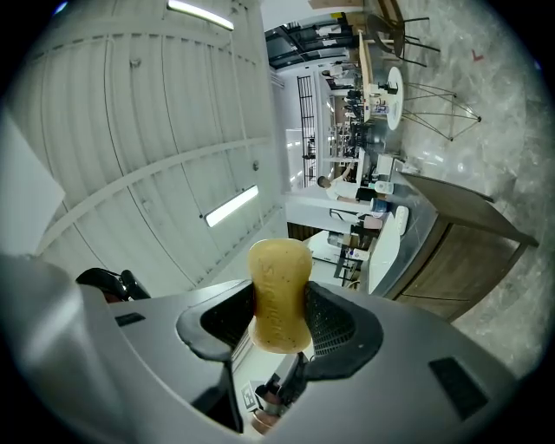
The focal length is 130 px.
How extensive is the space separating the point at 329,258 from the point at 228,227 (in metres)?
4.179

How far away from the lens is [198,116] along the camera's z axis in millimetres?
1369

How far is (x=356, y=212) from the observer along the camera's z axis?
266.7 cm

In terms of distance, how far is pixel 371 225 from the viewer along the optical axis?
681mm

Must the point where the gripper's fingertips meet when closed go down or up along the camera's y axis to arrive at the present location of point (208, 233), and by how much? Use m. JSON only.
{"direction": "down", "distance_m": 0.216}

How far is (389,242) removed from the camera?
49.4cm

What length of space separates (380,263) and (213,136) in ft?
7.863

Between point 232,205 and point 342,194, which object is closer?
point 232,205

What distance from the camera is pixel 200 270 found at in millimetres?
1908

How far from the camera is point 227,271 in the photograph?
250.1cm

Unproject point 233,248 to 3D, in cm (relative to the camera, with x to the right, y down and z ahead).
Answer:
(-93.1, 63.8, 255.1)

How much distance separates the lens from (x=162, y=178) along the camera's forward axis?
1.211 m

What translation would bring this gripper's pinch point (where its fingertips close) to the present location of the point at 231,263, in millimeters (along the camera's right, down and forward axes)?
(-890, 818, 2217)

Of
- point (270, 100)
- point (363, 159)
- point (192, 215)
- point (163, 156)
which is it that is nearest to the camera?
point (163, 156)

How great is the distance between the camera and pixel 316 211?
3.650m

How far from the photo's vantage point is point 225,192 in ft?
7.027

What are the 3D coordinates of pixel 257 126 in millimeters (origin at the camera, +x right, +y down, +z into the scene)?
(-458, -1950, 2459)

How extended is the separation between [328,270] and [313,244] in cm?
120.7

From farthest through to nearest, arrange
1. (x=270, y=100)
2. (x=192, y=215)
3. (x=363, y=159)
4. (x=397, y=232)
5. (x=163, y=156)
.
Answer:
(x=270, y=100)
(x=363, y=159)
(x=192, y=215)
(x=163, y=156)
(x=397, y=232)

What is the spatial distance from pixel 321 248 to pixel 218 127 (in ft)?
16.307

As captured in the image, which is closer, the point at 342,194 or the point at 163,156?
the point at 163,156

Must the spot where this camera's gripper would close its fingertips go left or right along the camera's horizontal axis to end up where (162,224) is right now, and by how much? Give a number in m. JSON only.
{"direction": "left", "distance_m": 1.437}

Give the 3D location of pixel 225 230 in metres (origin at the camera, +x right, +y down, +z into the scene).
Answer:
(-0.994, 0.238, 2.287)

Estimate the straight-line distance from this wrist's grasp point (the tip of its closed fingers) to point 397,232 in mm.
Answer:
585

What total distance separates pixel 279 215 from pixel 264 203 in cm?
78.6

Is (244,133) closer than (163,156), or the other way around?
(163,156)

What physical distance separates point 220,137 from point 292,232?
3.770 metres
